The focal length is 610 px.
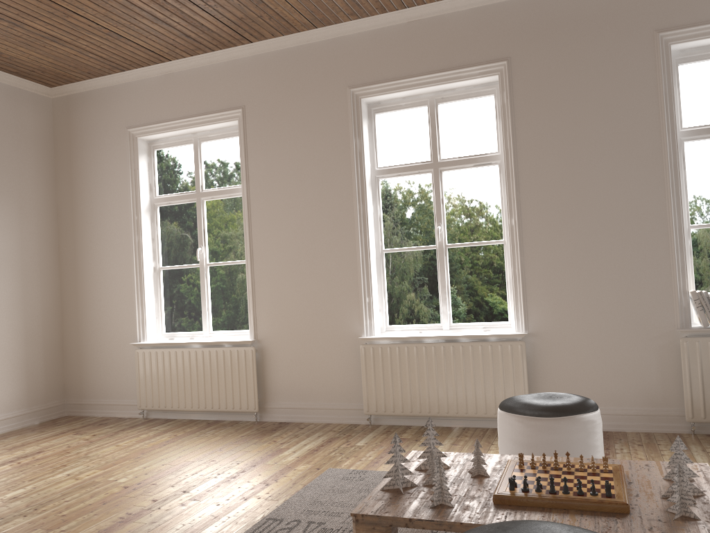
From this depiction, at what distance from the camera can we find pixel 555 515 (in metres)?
1.96

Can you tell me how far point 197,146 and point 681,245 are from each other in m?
3.95

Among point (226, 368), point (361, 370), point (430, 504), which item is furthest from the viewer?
point (226, 368)

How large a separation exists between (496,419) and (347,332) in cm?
128

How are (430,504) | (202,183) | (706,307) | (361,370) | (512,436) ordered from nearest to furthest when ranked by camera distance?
(430,504), (512,436), (706,307), (361,370), (202,183)

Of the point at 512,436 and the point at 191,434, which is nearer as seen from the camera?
the point at 512,436

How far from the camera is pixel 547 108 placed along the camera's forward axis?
4269 millimetres

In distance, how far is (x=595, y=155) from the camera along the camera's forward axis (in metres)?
4.15

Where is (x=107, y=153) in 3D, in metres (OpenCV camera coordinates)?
(-2.27, -1.04, 5.65)

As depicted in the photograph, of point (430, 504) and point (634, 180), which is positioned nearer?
point (430, 504)

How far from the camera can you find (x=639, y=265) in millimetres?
4052

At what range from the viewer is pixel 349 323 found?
15.7 feet

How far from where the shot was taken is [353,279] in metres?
4.78

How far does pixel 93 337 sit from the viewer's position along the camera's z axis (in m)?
5.70

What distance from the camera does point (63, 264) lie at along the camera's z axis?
19.1 ft

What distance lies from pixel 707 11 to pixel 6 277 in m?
5.71

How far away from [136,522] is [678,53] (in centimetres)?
435

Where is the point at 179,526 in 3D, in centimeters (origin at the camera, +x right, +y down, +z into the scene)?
(-82, 121, 286)

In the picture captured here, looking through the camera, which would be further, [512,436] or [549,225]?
[549,225]

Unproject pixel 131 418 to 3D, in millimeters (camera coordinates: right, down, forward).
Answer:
(-1984, 1351, 5456)

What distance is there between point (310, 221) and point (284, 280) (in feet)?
1.73

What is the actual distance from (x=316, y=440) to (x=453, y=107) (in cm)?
267

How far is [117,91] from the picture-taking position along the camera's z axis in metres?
5.62
